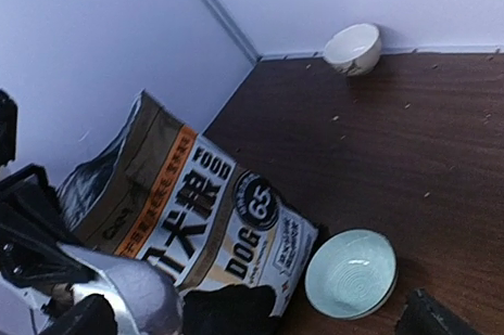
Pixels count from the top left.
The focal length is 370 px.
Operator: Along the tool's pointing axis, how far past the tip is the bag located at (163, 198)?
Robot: approximately 22.3 cm
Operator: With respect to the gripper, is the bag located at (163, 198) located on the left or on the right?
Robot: left
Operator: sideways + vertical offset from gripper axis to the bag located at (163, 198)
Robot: left: 8.6 cm, down: 12.2 cm
